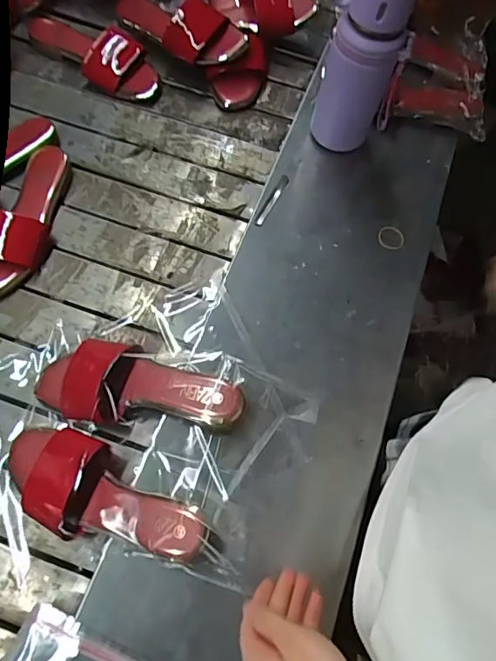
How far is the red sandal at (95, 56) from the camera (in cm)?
77.1
